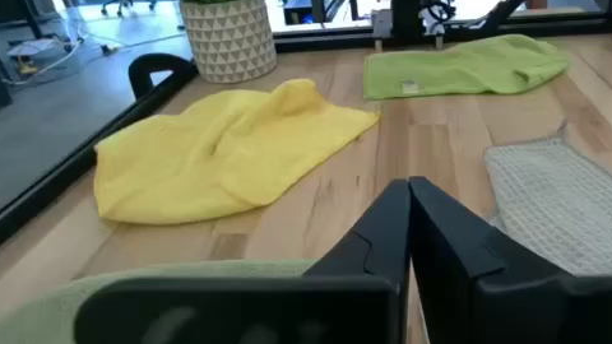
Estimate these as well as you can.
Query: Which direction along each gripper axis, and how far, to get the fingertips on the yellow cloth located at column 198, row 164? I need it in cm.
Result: left 19.5 centimeters / down 13.9 centimeters / forward 30.7 centimeters
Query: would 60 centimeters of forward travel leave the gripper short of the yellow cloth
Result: no
